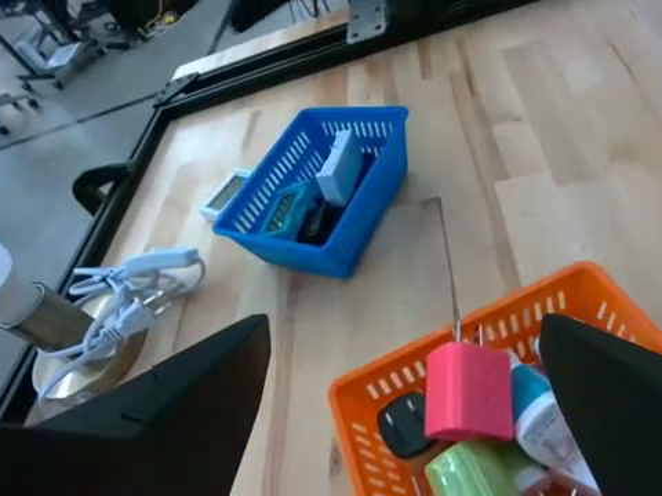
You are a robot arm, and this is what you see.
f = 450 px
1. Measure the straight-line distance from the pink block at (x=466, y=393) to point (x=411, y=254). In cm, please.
16.1 centimeters
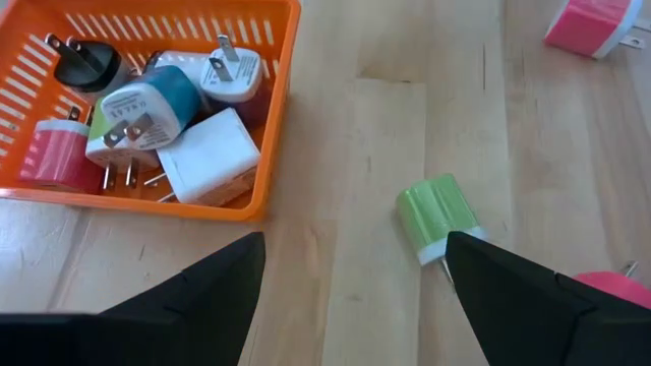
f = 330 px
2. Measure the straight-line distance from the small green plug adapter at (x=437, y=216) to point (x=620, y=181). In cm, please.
11.0 centimeters
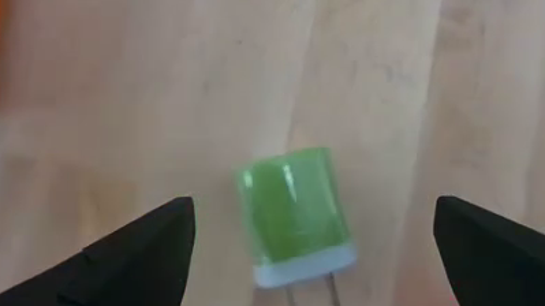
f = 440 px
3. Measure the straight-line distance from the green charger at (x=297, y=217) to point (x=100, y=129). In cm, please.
7.1 centimeters
